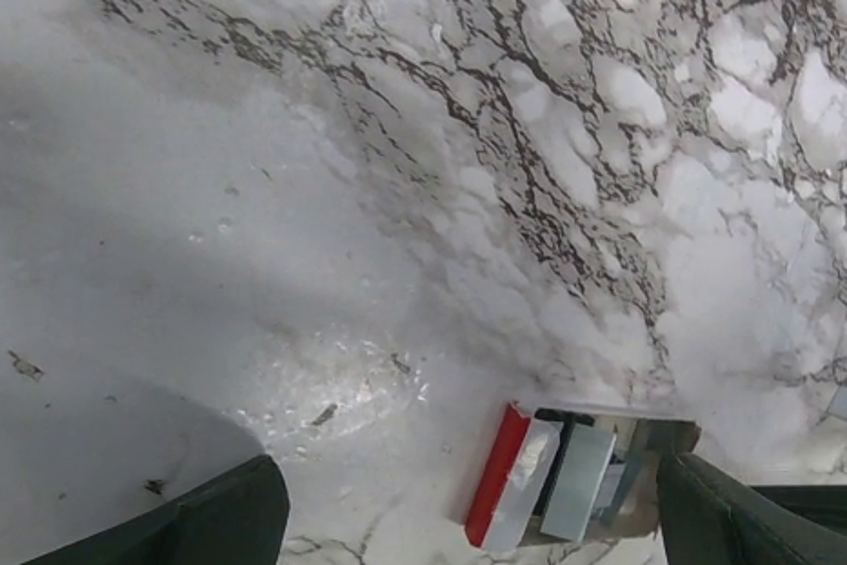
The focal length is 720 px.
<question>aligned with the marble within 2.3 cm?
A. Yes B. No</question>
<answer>B. No</answer>
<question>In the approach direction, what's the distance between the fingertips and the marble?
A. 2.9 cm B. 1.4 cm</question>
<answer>A. 2.9 cm</answer>
